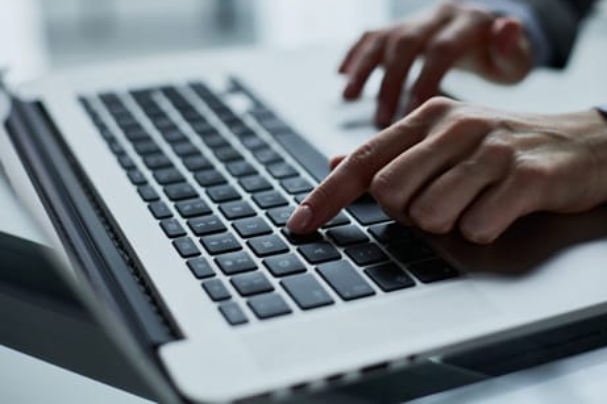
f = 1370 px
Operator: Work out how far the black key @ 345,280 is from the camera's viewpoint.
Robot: 605 mm
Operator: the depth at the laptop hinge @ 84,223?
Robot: 667 mm
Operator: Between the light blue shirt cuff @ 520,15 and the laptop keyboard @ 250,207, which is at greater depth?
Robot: The light blue shirt cuff
